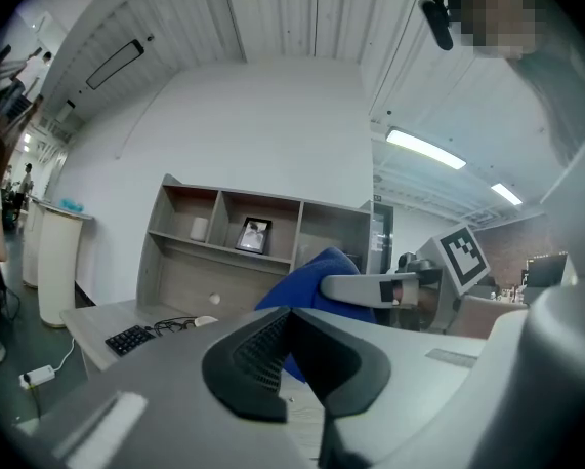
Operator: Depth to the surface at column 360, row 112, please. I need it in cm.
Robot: Approx. 82 centimeters.
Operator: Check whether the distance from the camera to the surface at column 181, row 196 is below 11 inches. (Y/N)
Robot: N.
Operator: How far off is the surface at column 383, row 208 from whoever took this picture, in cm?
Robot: Approx. 321 centimeters.
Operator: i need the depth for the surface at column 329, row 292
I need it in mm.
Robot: Approx. 160 millimeters.
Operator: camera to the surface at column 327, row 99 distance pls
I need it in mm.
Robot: Approx. 832 millimeters.
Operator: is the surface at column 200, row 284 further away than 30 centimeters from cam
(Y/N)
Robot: Y.
